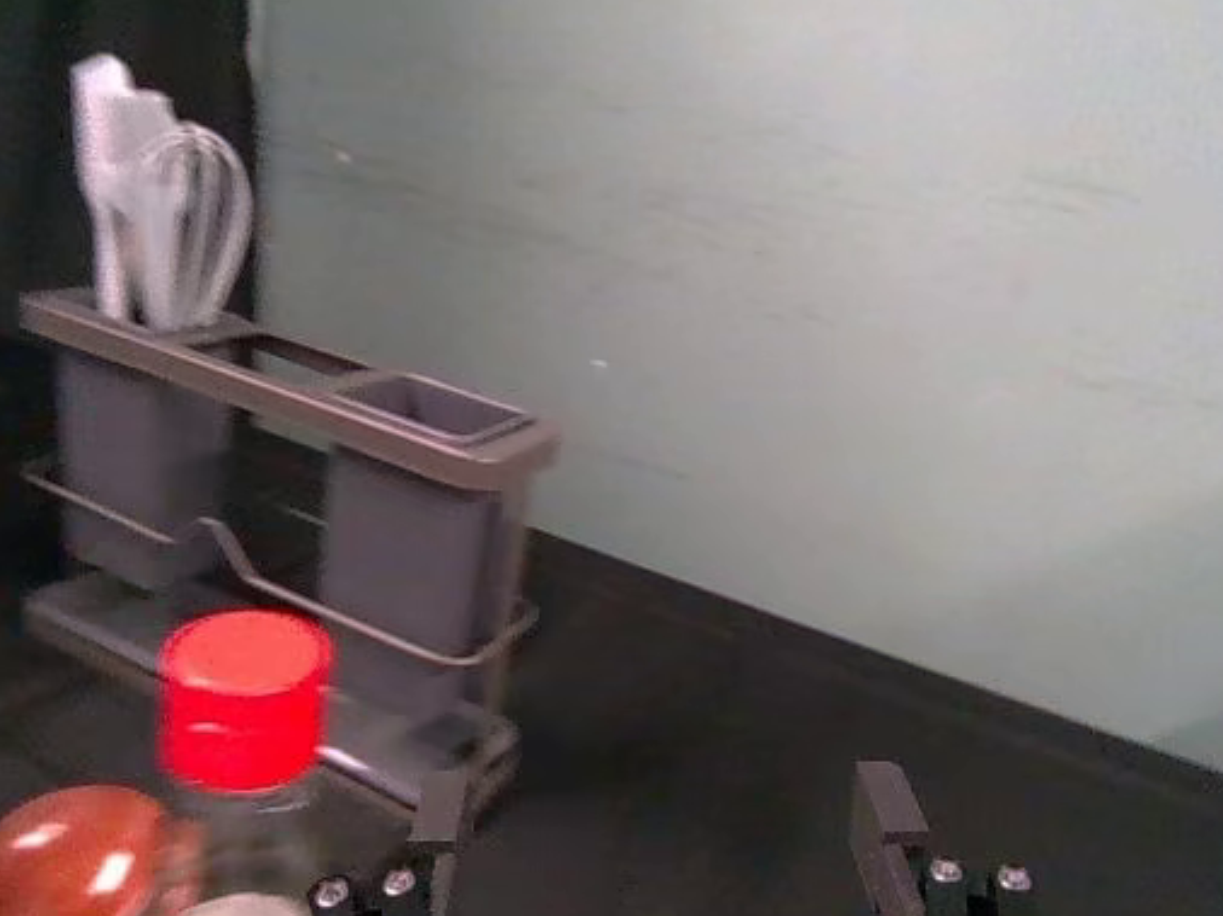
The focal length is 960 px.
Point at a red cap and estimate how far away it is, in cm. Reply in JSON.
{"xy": [242, 721], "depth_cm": 17.3}
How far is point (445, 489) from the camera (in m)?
0.34
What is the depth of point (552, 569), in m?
0.61
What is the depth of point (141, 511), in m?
0.41
